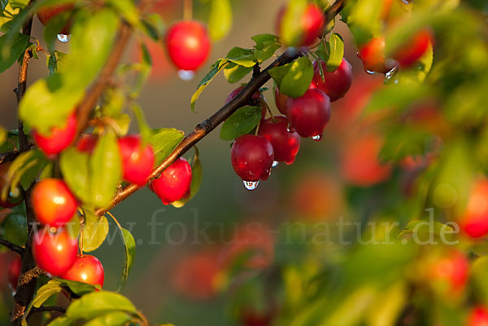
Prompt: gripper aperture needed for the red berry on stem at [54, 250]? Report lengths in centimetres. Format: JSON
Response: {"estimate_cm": 2.3}

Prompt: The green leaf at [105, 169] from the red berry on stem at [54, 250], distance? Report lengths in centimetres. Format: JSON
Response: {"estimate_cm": 8.5}

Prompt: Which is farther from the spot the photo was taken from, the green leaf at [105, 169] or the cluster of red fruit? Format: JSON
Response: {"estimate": "cluster of red fruit"}

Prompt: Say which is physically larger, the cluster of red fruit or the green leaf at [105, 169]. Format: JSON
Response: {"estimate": "cluster of red fruit"}

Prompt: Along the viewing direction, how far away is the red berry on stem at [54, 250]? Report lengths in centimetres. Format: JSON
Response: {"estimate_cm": 50.0}

